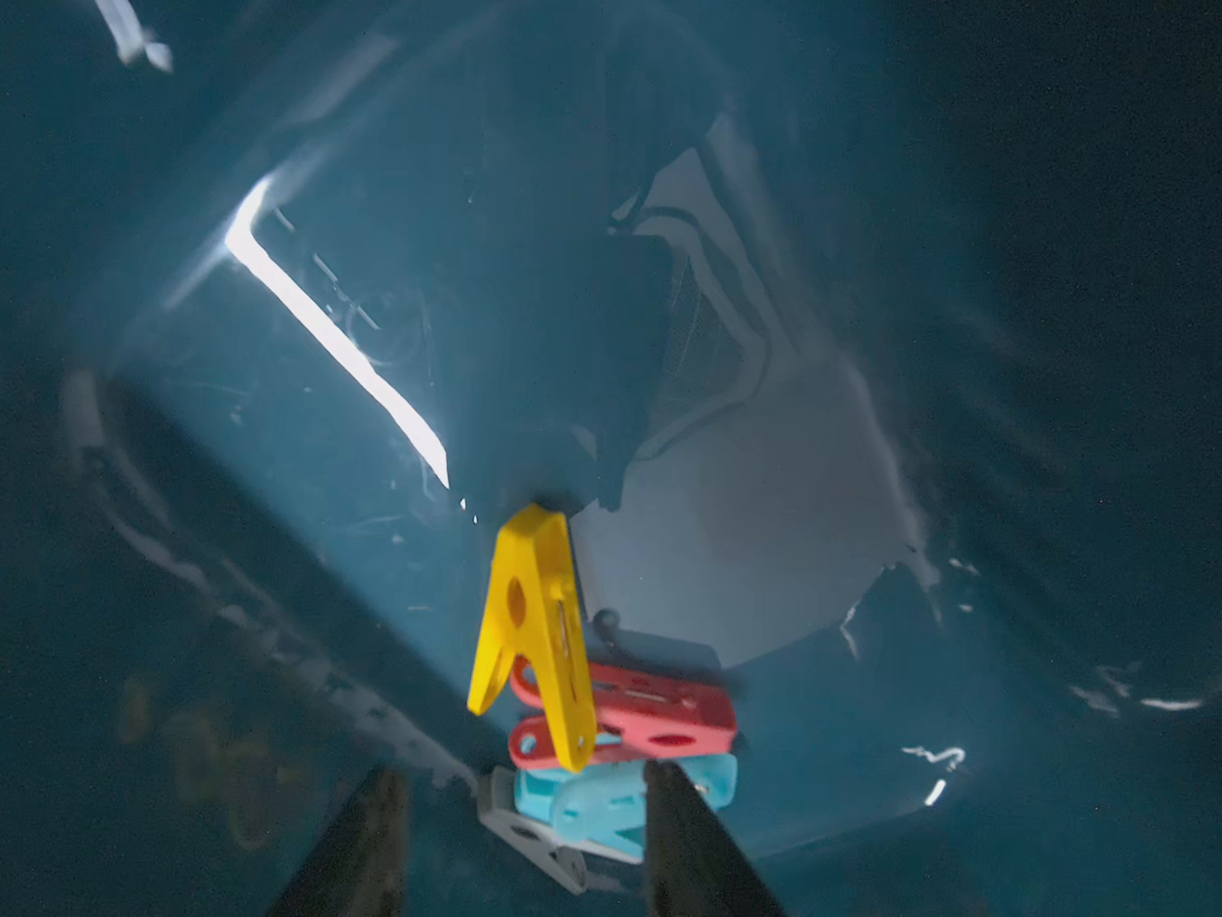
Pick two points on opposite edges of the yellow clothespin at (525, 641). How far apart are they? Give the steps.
Actual size ≈ 2.3 cm
Opposite edges: (477, 647), (582, 634)
Size in the image = √((582 - 477)² + (647 - 634)²) = 106 px
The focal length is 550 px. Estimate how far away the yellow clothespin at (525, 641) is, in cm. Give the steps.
Depth = focal length · actual size / size in the image = 550 · 2.3 / 106 = 11.9 cm
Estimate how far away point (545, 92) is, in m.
0.079
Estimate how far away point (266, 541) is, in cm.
12.5
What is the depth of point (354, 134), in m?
0.083
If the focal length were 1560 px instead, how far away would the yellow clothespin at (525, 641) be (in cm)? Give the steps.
Depth = focal length · actual size / size in the image = 1560 · 2.3 / 106 = 33.8 cm
